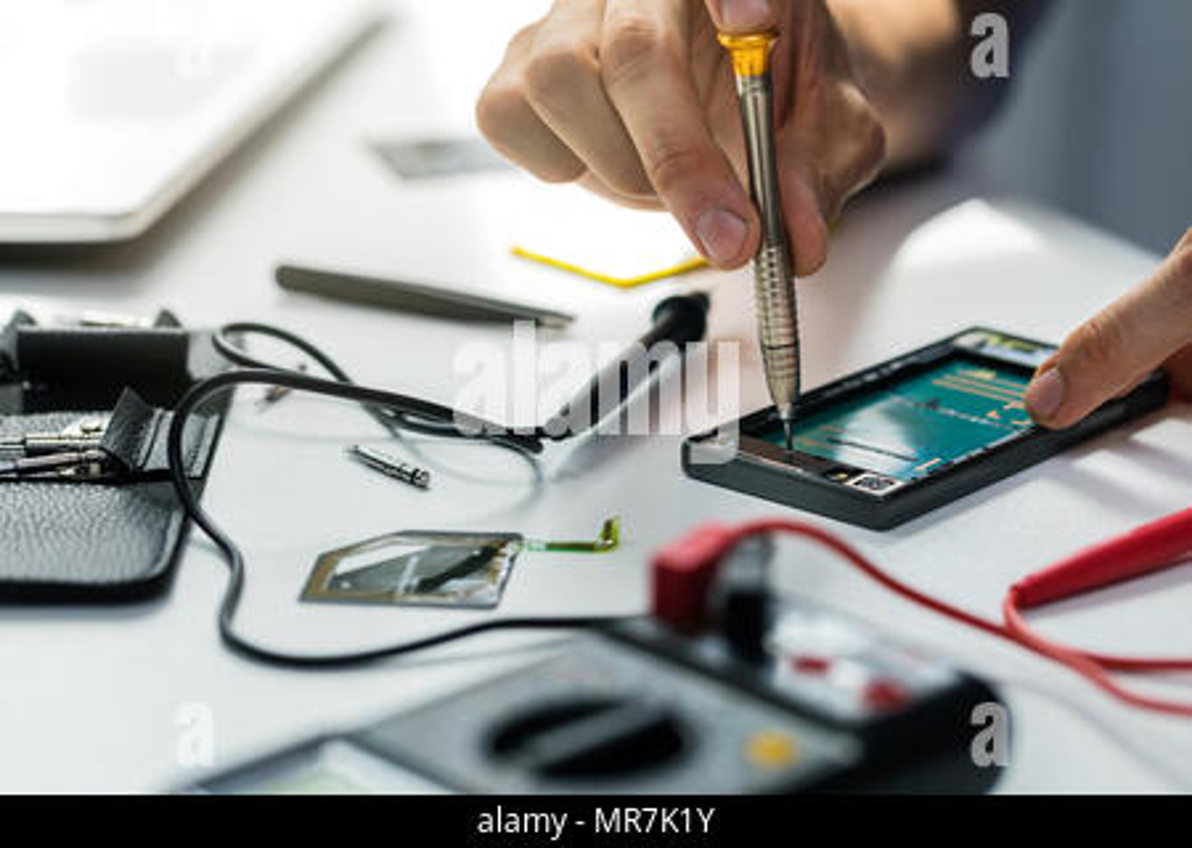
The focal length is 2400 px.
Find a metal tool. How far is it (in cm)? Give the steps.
Pixel: (769, 218)
Edge pixels: (748, 38), (790, 441)
Apparent size = √((790 − 748)² + (441 − 38)²) = 405 px
True size ≈ 9.3 cm
Depth = focal length × true size ÷ apparent size = 2400 × 9.3 ÷ 405 = 55.1 cm
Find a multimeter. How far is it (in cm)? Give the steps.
Pixel: (676, 719)
Edge pixels: (192, 791), (994, 695)
Apparent size = √((994 − 192)² + (791 − 695)²) = 808 px
True size ≈ 13.6 cm
Depth = focal length × true size ÷ apparent size = 2400 × 13.6 ÷ 808 = 40.4 cm
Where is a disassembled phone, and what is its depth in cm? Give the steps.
Pixel: (907, 435)
Edge pixels: (690, 473), (1166, 382)
Apparent size = √((1166 − 690)² + (473 − 382)²) = 485 px
True size ≈ 10.9 cm
Depth = focal length × true size ÷ apparent size = 2400 × 10.9 ÷ 485 = 53.9 cm
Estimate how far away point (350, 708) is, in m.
0.445
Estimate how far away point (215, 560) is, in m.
0.502
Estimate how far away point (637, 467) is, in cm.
54.7
